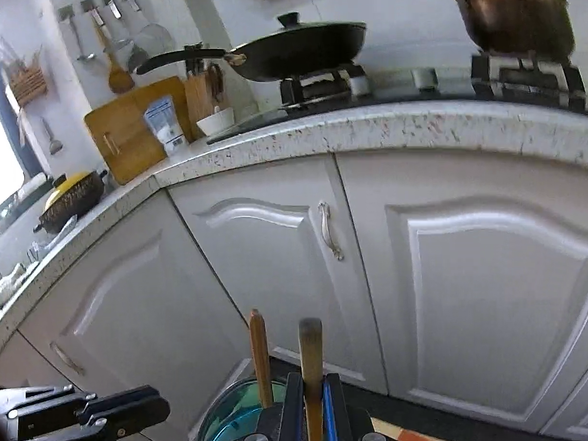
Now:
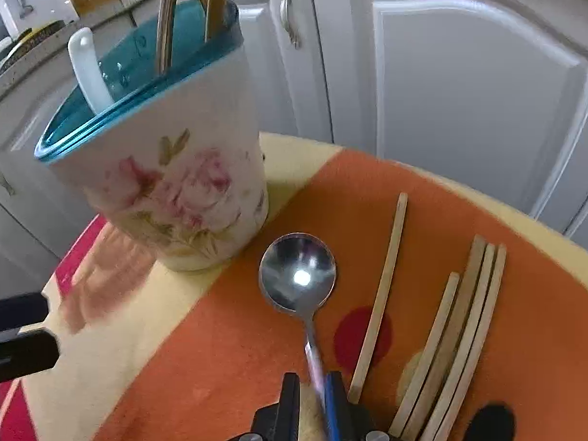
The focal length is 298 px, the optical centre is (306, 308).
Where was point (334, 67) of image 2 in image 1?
[376, 283]
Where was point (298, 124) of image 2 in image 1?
[345, 322]
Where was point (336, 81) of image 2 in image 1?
[379, 294]
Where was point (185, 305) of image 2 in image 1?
out of view
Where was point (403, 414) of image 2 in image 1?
out of view
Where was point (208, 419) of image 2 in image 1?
out of view
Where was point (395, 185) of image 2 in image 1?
out of view
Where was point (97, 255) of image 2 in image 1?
out of view
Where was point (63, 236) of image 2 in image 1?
hidden
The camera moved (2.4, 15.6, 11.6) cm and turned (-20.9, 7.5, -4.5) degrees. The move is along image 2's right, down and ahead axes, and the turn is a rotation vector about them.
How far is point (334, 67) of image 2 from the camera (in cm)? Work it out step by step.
Same point in image 1: (376, 283)
Lens distortion: too large to triangulate
Estimated depth ≈ 34.0 cm
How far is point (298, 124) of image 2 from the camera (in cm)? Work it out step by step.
Same point in image 1: (345, 322)
Lens distortion: too large to triangulate
Estimated depth ≈ 48.5 cm
